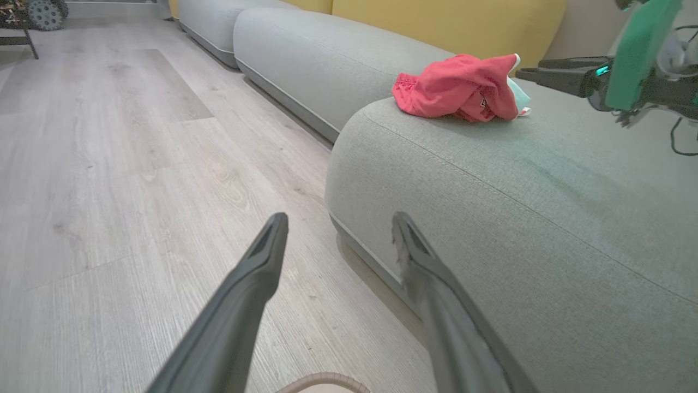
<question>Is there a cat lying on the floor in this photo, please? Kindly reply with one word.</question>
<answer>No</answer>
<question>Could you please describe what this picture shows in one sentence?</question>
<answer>A gripper's two dark fingers are in the foreground of a room with a pale sofa, on which a crumpled red cloth item lies near another robotic gripper at the right.</answer>
<question>I'm checking: point (447, 18) further than 86 centimetres from the camera? True or false?</question>
<answer>True.</answer>
<question>For the log: distance between point (160, 275) and the grey-green seat at (491, 191) in centimetres? Tell me briefly.</question>
<answer>I get 62.2 centimetres.</answer>
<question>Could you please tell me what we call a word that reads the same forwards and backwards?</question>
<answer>A palindrome</answer>
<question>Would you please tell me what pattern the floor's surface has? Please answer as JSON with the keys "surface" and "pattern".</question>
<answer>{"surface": "floor", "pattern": "wood grain"}</answer>
<question>Tell me the distance from the viewpoint to the grey-green seat at (491, 191). In centimetres, please. Tell me briefly.</question>
<answer>Roughly 33.7 centimetres.</answer>
